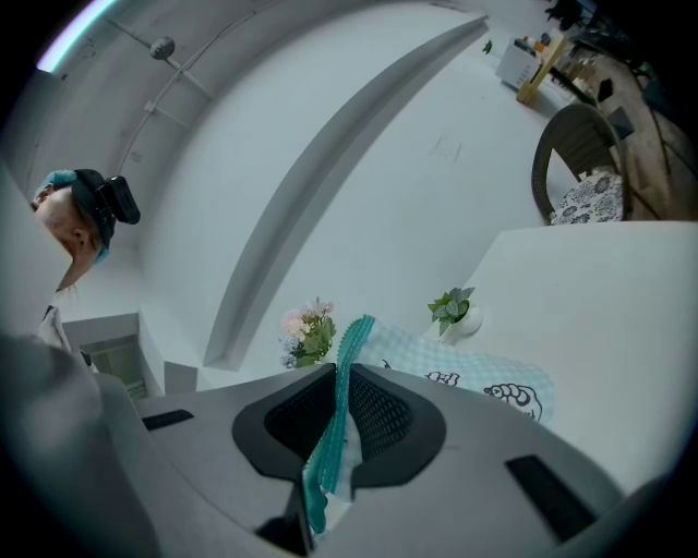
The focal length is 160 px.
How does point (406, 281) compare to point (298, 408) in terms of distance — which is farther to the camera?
point (406, 281)

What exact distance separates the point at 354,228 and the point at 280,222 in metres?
0.34

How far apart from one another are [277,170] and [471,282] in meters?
0.78

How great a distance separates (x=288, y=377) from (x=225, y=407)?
39 millimetres

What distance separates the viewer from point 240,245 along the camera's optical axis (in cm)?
60.7

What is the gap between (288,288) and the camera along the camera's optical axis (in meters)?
0.73

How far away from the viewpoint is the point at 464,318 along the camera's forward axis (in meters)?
0.24

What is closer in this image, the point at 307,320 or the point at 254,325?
the point at 307,320

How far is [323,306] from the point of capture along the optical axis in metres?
0.45

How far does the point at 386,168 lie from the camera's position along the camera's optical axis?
63.8 centimetres

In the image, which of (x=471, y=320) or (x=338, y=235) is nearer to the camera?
(x=471, y=320)

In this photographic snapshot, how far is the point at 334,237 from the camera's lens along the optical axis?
2.260 feet

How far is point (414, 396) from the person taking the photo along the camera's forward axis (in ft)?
0.21

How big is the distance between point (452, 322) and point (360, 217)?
55.0 cm

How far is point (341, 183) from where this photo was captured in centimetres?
67.9

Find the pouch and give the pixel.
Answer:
(480, 376)

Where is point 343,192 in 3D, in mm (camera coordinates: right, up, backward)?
(-11, 405, -678)

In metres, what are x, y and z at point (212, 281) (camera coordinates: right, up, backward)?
(-0.625, 0.007, -0.649)
